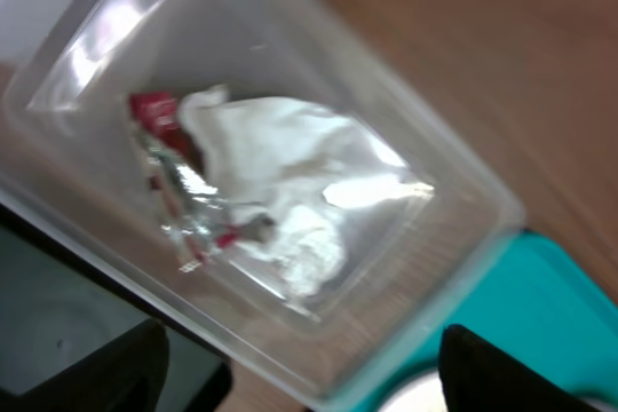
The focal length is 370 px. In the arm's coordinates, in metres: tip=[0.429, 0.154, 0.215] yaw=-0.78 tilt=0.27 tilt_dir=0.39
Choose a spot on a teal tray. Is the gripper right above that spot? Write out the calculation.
Teal tray: pixel (537, 308)
Spot straight below the gripper: (276, 198)
Error right in the picture ≈ 0.250 m
Error up in the picture ≈ -0.115 m
Picture right, in the arm's axes = (cos(yaw), sin(yaw)) = (cos(-0.78), sin(-0.78)) = (0.711, -0.703)
Picture up, in the arm's axes = (-sin(yaw), cos(yaw)) = (0.703, 0.711)
Move = error right × picture right + error up × picture up = 0.250 × (0.711, -0.703) + (-0.115) × (0.703, 0.711) = (0.097, -0.258) m
New position = tip + move = (0.429, 0.154) + (0.097, -0.258) = (0.526, -0.104) m
Distance to move = √(0.097² + (-0.258)²) = 0.276 m
Lined up (within 0.02 m)? 0.276 ≥ 0.02, so no
